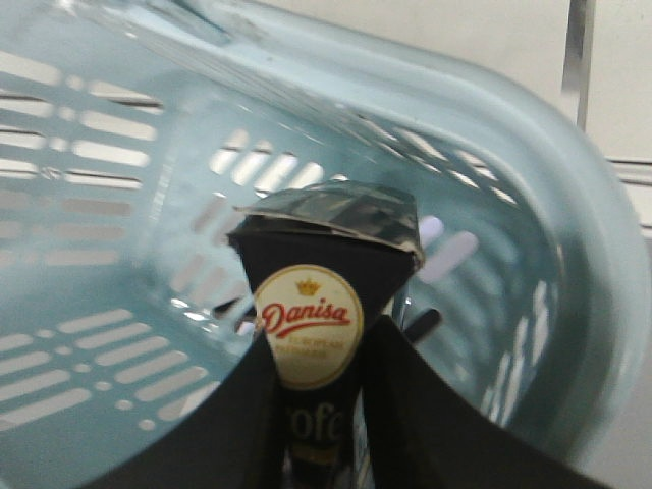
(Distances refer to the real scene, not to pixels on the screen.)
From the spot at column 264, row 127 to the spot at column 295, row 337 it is 21 cm.
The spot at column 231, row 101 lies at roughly 30 cm from the camera.
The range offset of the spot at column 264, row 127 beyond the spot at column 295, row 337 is 20 cm.
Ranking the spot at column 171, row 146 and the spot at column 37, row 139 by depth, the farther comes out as the spot at column 171, row 146.
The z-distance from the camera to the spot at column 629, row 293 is 9 cm.
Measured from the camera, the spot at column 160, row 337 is 31 cm away.
